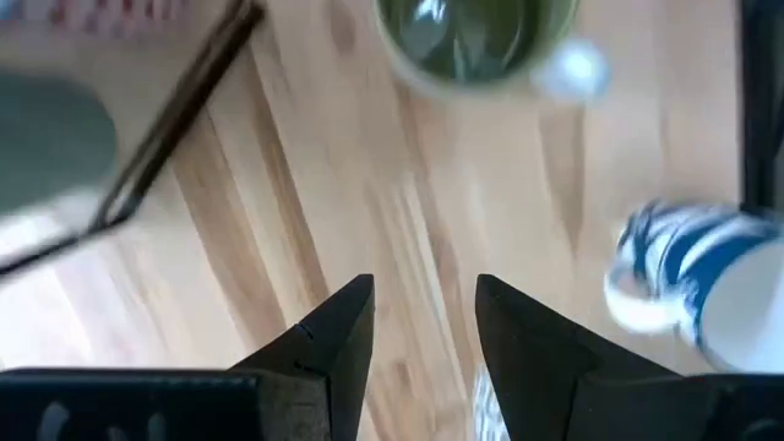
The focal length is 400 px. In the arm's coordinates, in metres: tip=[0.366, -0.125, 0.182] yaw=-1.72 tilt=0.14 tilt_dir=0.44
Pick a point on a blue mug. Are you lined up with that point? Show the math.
Blue mug: pixel (692, 277)
Spot straight below the gripper: (429, 190)
Error right in the image ≈ 0.132 m
Error up in the image ≈ -0.028 m
Image right, in the arm's axes = (cos(yaw), sin(yaw)) = (cos(-1.72), sin(-1.72)) = (-0.149, -0.989)
Image up, in the arm's axes = (-sin(yaw), cos(yaw)) = (0.989, -0.149)
Move = error right × image right + error up × image up = 0.132 × (-0.149, -0.989) + (-0.028) × (0.989, -0.149) = (-0.047, -0.126) m
New position = tip + move = (0.366, -0.125) + (-0.047, -0.126) = (0.319, -0.251) m
Distance to move = √((-0.047)² + (-0.126)²) = 0.134 m
Lined up (within 0.02 m)? 0.134 ≥ 0.02, so no
